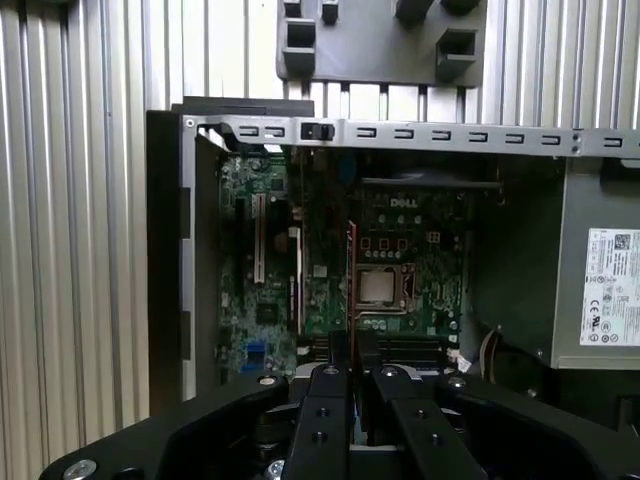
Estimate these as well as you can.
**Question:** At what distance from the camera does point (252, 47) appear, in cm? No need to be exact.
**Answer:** Looks like 39 cm.

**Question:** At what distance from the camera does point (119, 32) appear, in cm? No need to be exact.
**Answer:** Looks like 39 cm.

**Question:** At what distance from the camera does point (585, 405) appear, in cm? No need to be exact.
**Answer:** Looks like 36 cm.

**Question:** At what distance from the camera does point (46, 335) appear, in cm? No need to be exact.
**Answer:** Looks like 41 cm.

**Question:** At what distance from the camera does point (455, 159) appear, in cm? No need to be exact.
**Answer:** Looks like 25 cm.

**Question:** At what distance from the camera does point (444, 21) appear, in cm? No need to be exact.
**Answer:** Looks like 38 cm.

